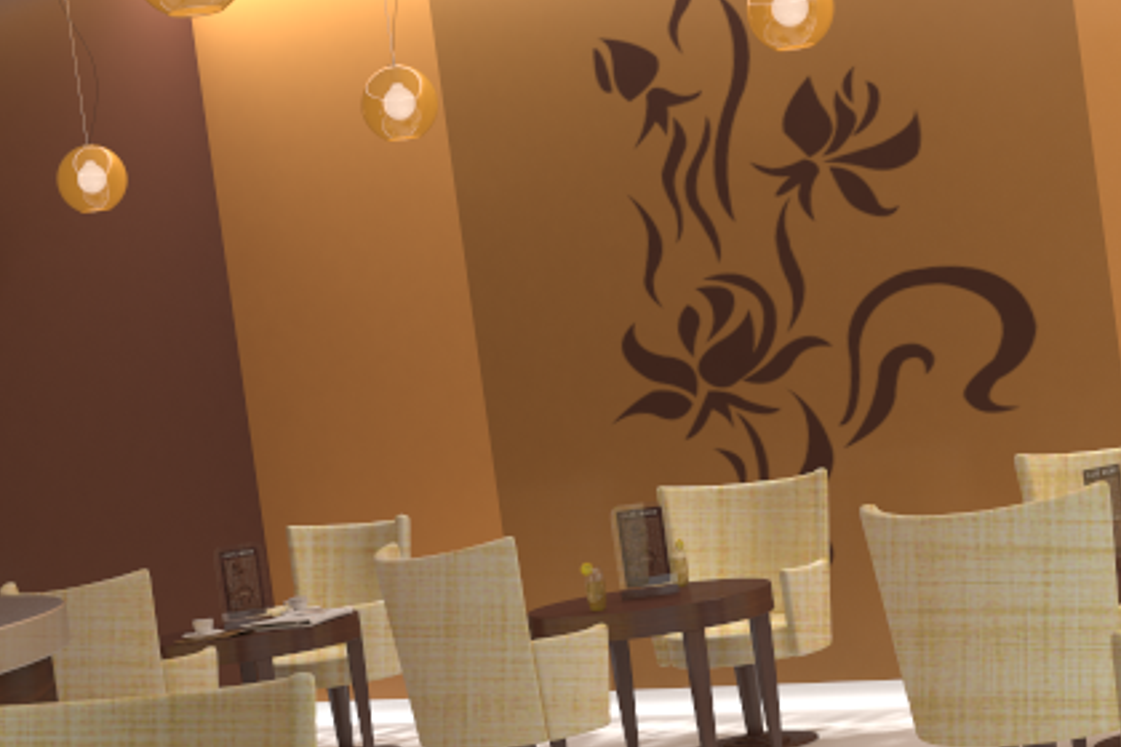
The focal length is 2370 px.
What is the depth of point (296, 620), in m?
9.32
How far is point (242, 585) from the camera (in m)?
9.52
